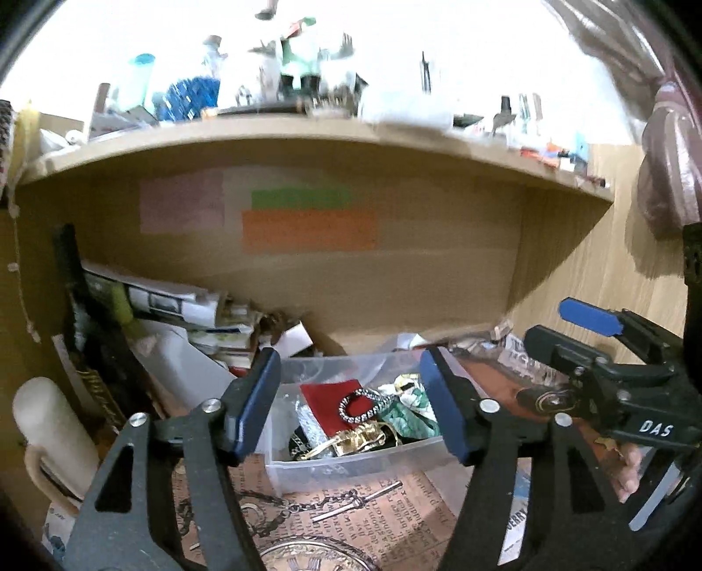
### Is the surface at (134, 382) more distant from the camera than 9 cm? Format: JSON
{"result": true}

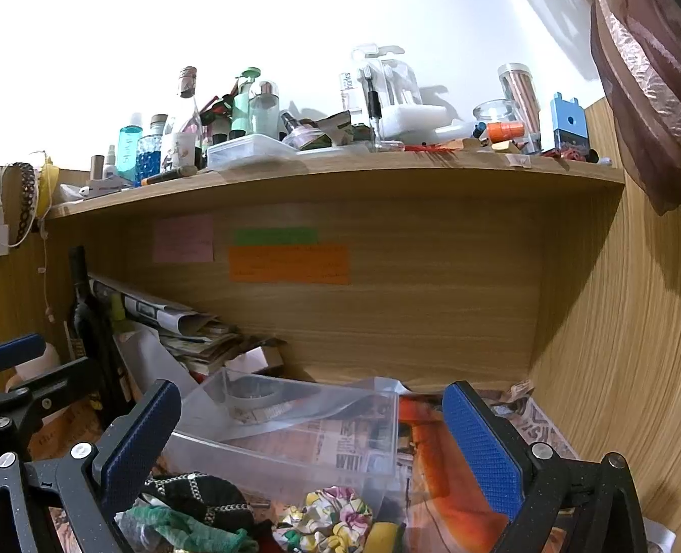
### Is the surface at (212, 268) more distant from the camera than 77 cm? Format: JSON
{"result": false}

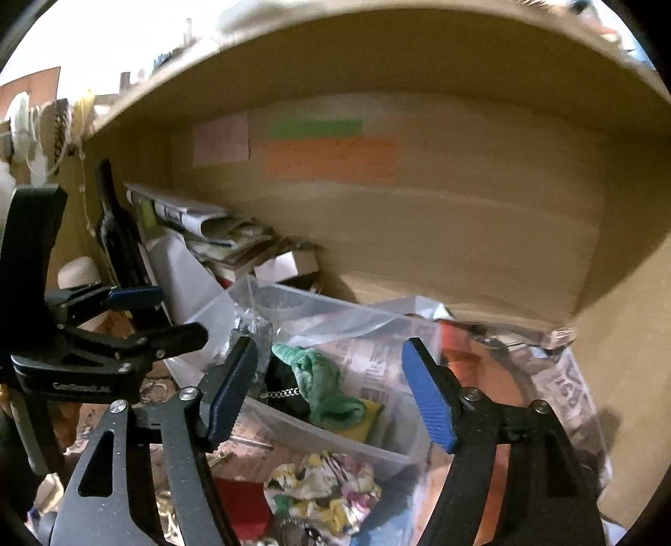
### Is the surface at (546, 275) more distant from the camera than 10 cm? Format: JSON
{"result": true}

